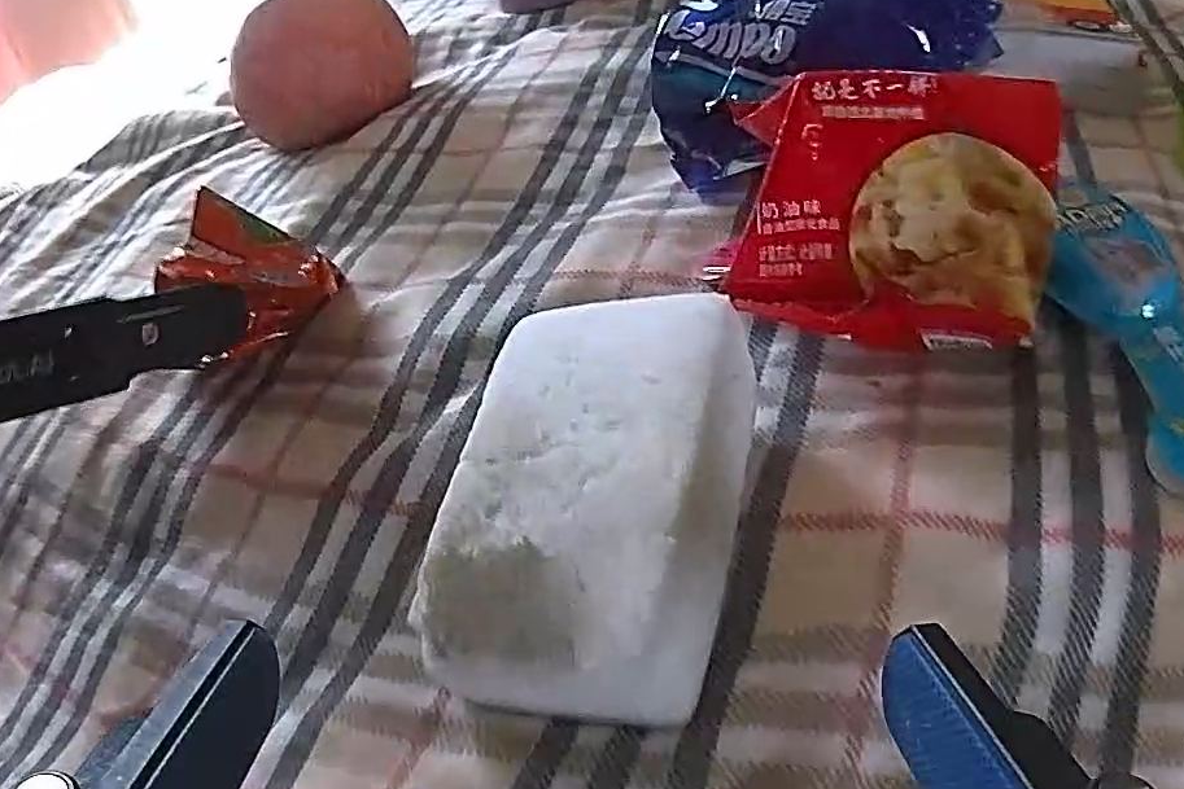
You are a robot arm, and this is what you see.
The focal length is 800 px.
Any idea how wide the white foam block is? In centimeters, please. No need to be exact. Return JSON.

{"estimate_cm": 5}

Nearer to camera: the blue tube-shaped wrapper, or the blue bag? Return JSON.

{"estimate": "blue tube-shaped wrapper"}

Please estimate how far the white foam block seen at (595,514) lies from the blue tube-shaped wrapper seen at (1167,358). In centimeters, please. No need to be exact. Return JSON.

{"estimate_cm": 13}

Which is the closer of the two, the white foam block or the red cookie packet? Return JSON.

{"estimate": "white foam block"}

